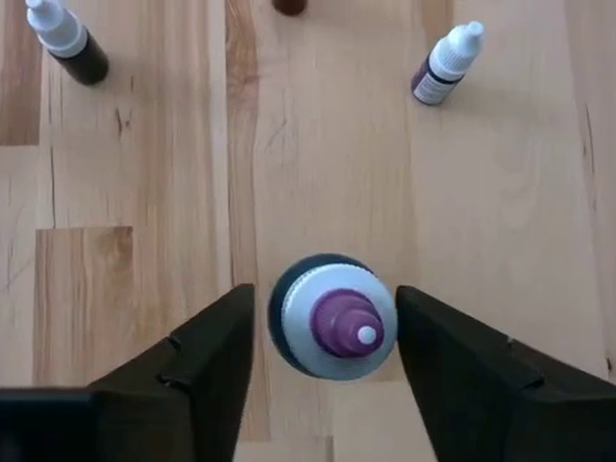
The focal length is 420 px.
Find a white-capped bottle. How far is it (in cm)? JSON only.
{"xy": [447, 64], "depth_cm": 17.3}
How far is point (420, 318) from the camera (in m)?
0.087
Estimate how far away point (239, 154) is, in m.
0.194
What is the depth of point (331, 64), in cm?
20.1
